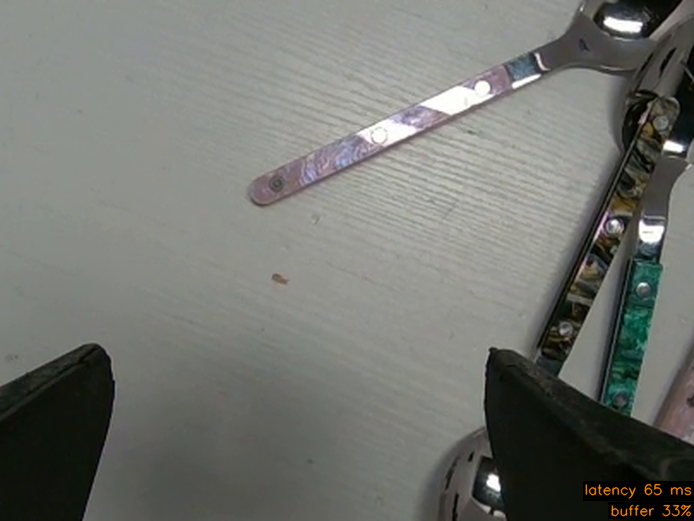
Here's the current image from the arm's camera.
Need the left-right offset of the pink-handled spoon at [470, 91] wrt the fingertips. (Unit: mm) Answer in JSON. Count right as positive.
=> {"right_mm": 66}
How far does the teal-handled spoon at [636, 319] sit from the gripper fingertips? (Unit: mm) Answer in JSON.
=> {"answer_mm": 185}
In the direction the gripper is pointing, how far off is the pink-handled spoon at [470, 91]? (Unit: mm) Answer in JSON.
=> {"answer_mm": 157}
